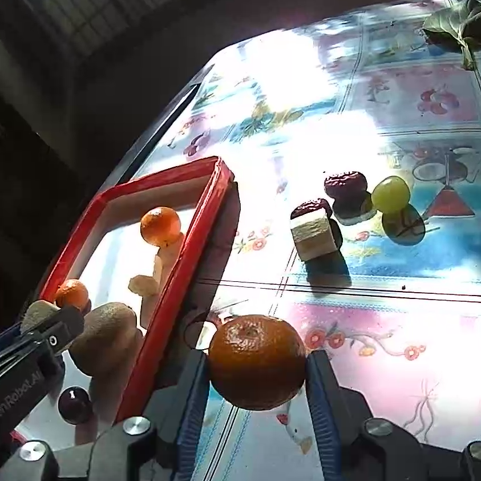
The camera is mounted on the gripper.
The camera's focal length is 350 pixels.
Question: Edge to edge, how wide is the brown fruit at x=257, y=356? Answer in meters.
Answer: 0.03 m

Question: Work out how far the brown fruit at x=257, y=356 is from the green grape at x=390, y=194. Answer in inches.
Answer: 6 in

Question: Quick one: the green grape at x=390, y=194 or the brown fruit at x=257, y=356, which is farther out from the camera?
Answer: the green grape

